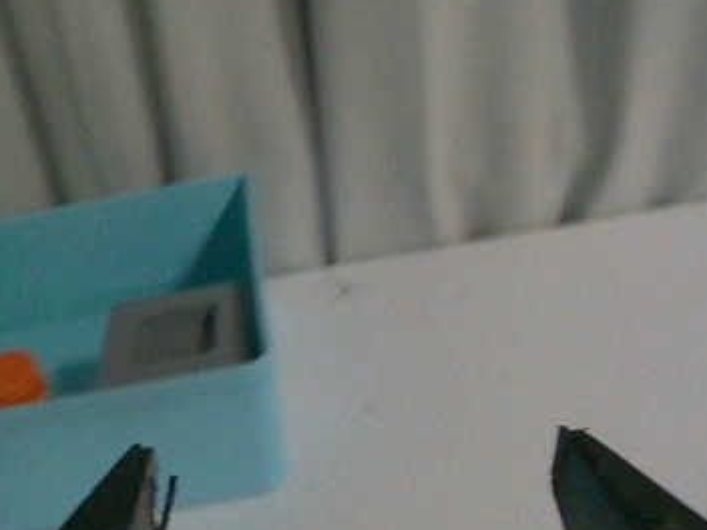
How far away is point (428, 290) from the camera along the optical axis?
63.2 centimetres

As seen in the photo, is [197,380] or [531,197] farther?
[531,197]

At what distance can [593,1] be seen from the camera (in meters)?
0.592

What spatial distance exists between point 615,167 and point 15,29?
463 mm

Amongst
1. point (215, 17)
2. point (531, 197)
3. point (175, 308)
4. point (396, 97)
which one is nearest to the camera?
point (175, 308)

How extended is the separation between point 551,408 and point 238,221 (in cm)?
26.0

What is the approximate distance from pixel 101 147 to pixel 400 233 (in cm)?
24.5

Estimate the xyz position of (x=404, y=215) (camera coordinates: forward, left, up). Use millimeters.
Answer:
(645, -39, 39)

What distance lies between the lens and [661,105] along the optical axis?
63.7 centimetres

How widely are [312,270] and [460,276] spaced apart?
0.395 feet

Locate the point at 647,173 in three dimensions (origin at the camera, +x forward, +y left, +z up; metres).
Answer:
(0.673, -0.234, 0.073)

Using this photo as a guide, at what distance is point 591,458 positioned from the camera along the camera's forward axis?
0.094 meters

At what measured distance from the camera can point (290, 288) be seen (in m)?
0.651

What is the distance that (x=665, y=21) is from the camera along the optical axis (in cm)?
59.5

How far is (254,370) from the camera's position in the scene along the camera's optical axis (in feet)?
1.321

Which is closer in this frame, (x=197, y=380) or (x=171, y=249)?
(x=197, y=380)

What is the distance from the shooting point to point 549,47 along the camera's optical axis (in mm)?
602

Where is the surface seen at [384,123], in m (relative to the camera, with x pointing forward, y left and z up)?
(0.590, -0.021, 0.103)

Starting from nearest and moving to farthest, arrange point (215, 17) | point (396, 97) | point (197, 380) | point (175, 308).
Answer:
point (197, 380) → point (175, 308) → point (215, 17) → point (396, 97)

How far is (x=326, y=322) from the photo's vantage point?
60.6 centimetres

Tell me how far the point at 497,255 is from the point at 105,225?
1.020 feet

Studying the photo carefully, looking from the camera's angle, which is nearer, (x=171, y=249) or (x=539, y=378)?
(x=539, y=378)

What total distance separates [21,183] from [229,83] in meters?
0.176
